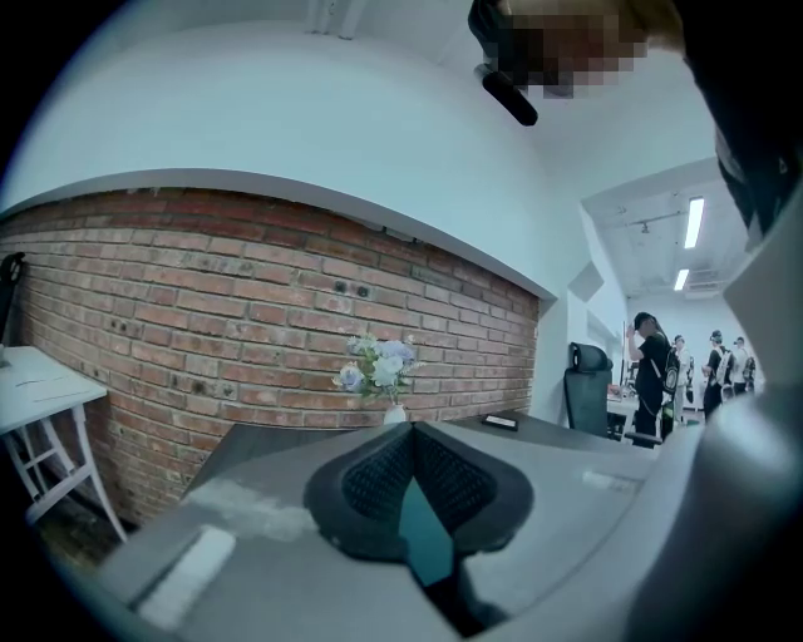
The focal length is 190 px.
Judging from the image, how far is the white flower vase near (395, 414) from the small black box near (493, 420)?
482 mm.
